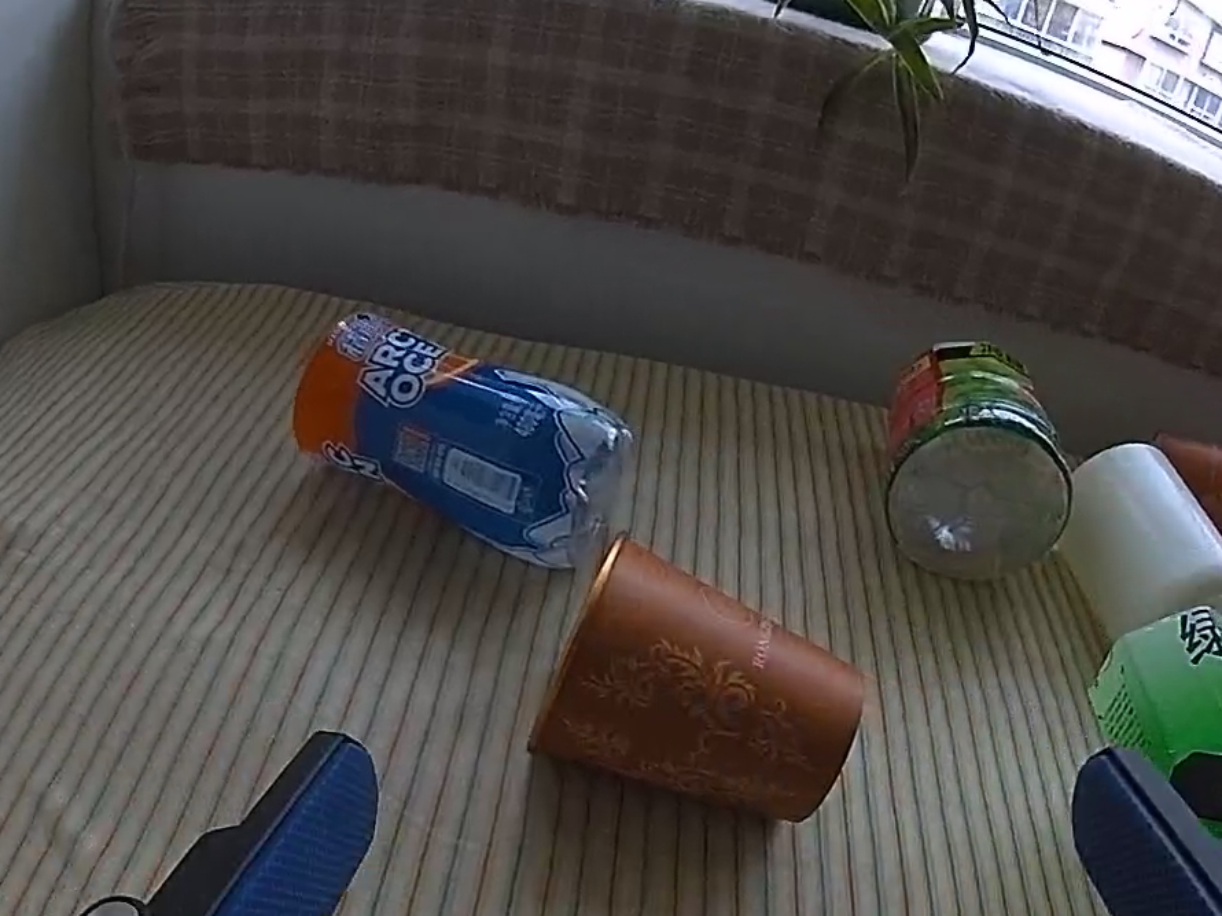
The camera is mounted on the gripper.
If I put my fingers on the left side of the plaid-covered sill @ <714, 105>, from the camera's view, are they between the plaid-covered sill @ <714, 105> and the blue cup @ <467, 458>?
Yes
Assuming the lens faces south, is the plaid-covered sill @ <714, 105> east or west of the blue cup @ <467, 458>?
West
Judging sizes from this photo as if everything were the same distance away, would you underestimate or overestimate the size of the orange paper cup @ <703, 705> relative to the white cup @ <1145, 515>?
Overestimate
A list of the two items meant to run from left to right was accidentally written right to left. Which item heads that mistaken list, the orange paper cup @ <703, 705> or the white cup @ <1145, 515>?
The white cup
An arrow drawn on the photo from the green-and-red cup @ <965, 463> to the orange paper cup @ <703, 705> points which way horizontally, right or left?
Left
After a pan to centre the green-and-red cup @ <965, 463> that goes twice as far as needed, on which side of centre does the green-and-red cup @ <965, 463> end up, left or right?
Left
